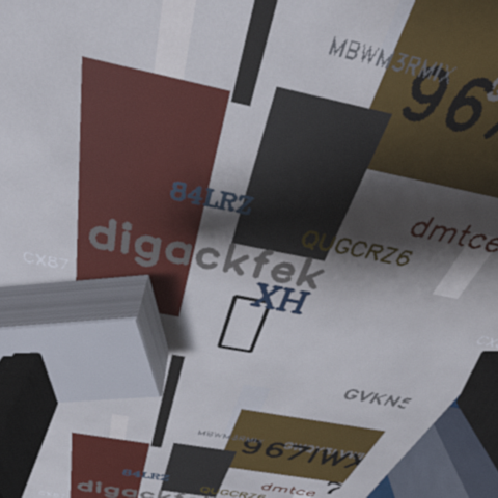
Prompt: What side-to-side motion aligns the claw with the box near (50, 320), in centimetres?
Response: 7.1 centimetres left

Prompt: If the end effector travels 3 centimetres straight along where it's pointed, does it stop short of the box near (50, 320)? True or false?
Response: true

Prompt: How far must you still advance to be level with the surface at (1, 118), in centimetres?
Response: around 7.1 centimetres

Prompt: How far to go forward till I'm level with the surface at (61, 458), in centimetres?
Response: around 7.6 centimetres

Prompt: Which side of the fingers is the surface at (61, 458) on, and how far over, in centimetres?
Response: 10.5 centimetres left

